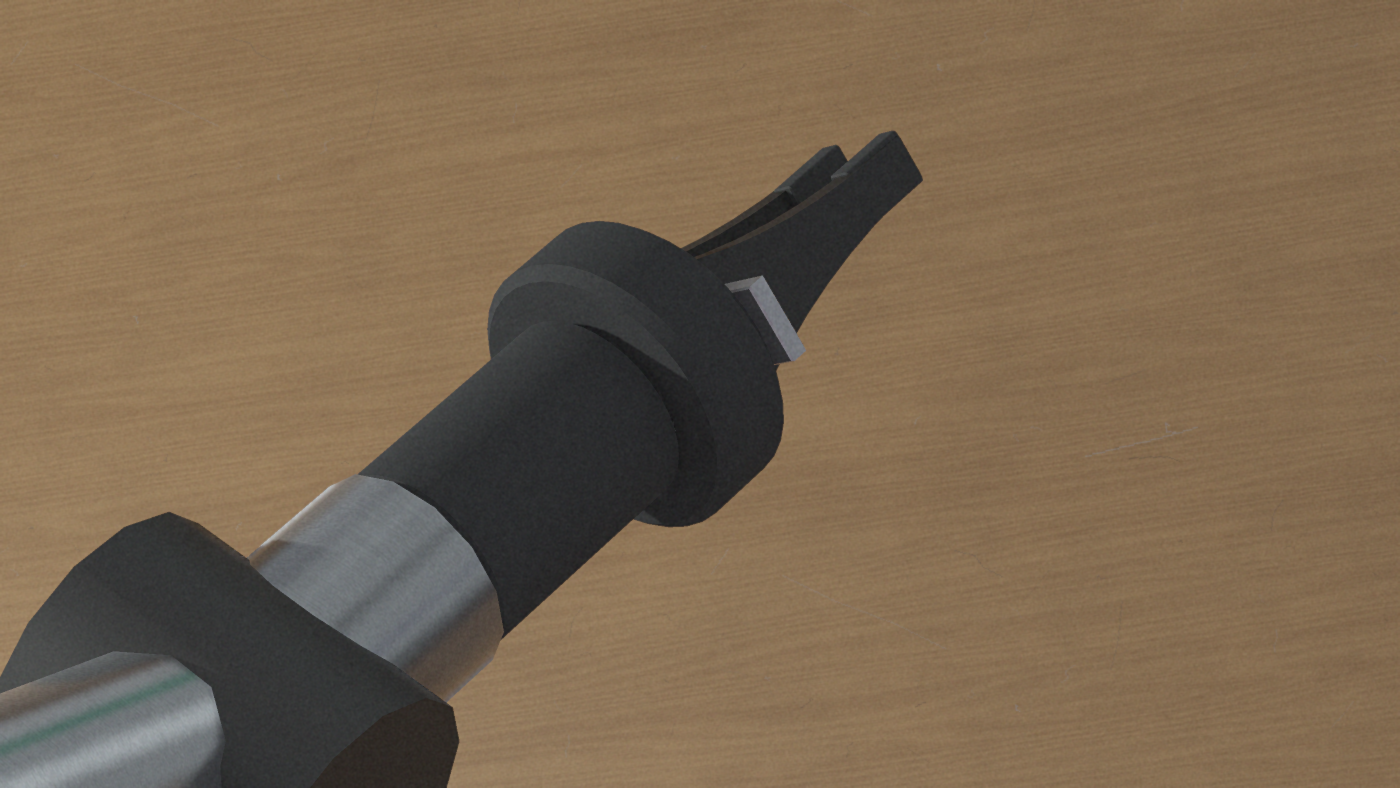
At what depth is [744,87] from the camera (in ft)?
7.50

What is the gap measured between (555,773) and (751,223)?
2.937 ft

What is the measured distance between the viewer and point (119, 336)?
90.50 inches

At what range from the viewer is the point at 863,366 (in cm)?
222.1

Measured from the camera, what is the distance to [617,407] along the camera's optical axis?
1.23 meters

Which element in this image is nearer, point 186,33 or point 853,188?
point 853,188

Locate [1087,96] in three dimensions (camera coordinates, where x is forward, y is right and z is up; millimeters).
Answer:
(2252, 178, 137)

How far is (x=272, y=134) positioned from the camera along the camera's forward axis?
232.4cm

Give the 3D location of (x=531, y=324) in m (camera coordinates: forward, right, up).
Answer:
(1.256, -0.043, 0.018)

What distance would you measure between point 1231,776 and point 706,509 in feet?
2.95

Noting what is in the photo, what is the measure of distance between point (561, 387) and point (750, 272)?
0.07 meters

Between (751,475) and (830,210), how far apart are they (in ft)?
0.26

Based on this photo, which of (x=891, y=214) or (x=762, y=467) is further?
(x=891, y=214)

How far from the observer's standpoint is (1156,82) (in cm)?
224.8

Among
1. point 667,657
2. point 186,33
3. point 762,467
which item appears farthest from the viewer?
point 186,33

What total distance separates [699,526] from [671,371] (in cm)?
97.9

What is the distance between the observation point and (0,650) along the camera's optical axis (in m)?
2.25

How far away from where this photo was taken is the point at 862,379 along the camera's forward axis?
2.22 meters

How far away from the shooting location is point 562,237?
125.6 centimetres

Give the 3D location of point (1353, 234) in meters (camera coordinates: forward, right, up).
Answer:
(2.201, 0.294, 0.072)

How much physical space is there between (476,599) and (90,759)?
125 millimetres

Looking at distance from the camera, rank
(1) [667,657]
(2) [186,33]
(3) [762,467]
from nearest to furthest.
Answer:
1. (3) [762,467]
2. (1) [667,657]
3. (2) [186,33]

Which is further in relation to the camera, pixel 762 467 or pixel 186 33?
pixel 186 33
